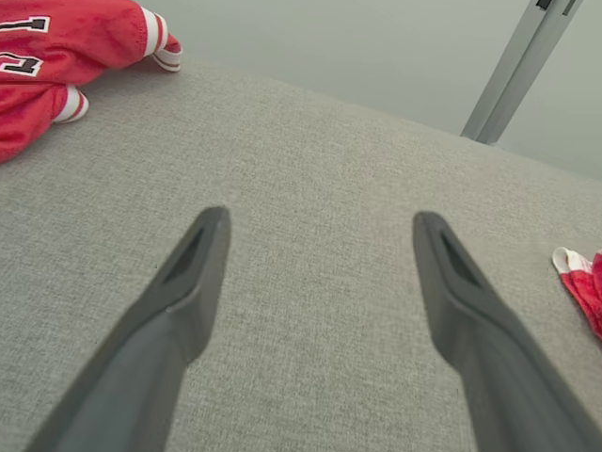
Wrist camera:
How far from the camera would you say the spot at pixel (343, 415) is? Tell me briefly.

Depth: 18.8 centimeters.

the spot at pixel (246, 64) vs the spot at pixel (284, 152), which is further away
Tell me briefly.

That would be the spot at pixel (246, 64).

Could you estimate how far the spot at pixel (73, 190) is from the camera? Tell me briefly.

The spot at pixel (73, 190) sits about 23.6 centimeters away.

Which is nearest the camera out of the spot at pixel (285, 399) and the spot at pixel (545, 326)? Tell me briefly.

I'd say the spot at pixel (285, 399).

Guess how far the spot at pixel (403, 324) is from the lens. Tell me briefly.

Close to 22.9 centimeters.

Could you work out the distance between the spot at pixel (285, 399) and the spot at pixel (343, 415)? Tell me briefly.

Somewhere around 2.5 centimeters.

